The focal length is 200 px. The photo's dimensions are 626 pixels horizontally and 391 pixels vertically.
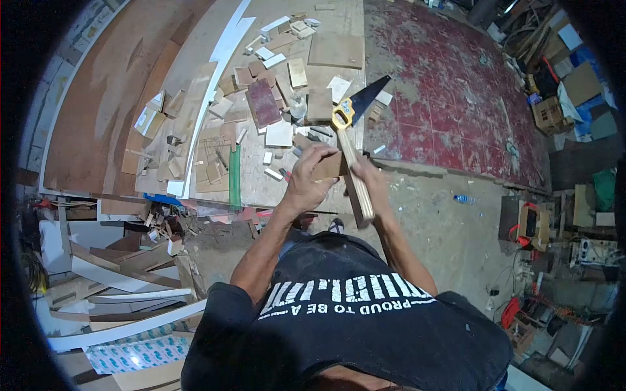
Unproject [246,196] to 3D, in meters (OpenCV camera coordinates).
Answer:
(-0.299, -0.022, 0.735)

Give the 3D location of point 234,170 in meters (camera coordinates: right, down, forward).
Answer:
(-0.352, -0.125, 0.724)

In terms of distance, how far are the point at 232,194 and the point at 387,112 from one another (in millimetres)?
1231

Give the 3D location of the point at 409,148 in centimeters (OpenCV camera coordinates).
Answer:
(63.3, -39.7, 135.1)

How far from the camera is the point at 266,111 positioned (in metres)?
0.706

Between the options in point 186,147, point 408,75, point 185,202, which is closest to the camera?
point 186,147

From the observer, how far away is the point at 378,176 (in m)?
0.368

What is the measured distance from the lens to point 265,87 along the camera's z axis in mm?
704

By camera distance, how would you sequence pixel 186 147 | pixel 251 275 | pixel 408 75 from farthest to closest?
pixel 408 75 > pixel 186 147 > pixel 251 275

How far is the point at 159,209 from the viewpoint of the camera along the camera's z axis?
1.233m

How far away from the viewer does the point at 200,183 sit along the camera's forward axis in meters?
0.717

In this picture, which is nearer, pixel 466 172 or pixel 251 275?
pixel 251 275

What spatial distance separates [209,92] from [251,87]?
22.1cm

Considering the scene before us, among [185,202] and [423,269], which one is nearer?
[423,269]

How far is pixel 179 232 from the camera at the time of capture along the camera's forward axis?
138.5 cm

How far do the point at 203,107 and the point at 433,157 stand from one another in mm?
1528

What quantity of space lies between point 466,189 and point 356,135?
135.0 cm

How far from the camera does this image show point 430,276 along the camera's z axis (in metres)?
0.366

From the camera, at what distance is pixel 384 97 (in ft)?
4.481

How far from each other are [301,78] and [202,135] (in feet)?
1.626

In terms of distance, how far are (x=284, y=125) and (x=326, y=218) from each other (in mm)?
870

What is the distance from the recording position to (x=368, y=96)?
0.748 metres
